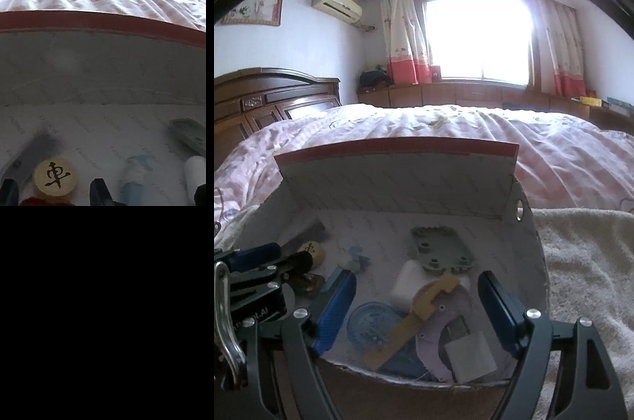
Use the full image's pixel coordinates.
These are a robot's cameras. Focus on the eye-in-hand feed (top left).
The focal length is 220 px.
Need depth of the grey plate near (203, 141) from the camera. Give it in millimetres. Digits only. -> 178
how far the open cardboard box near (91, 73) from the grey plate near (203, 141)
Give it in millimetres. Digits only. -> 112
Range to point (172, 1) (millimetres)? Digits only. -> 475
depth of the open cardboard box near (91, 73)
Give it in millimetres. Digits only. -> 182
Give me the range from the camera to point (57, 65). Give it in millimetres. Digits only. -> 169
